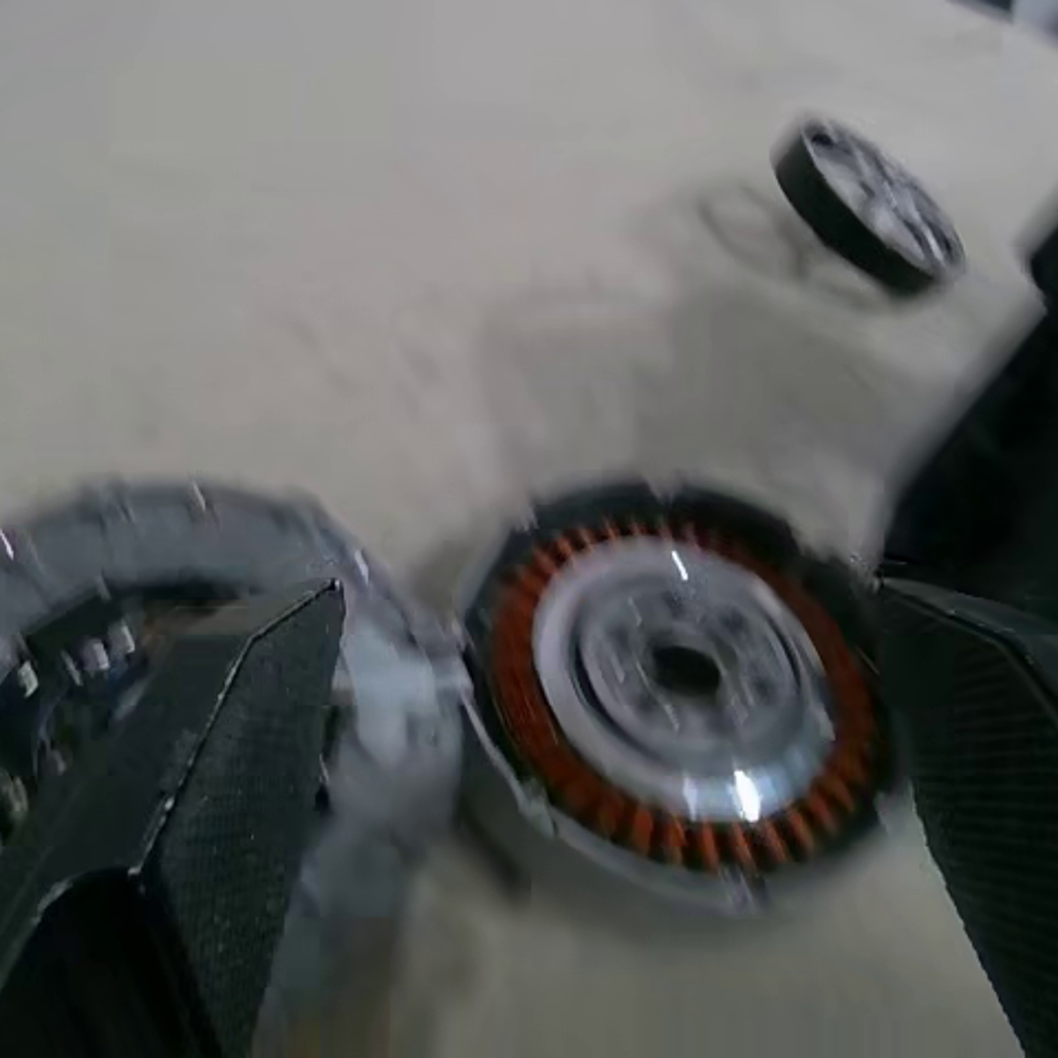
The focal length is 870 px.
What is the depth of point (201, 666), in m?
0.079
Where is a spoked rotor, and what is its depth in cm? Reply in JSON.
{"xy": [867, 201], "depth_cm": 23.3}
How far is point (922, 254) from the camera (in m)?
0.235
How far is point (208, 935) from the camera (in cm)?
6.3
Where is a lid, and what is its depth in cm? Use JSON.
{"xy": [47, 684], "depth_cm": 9.3}
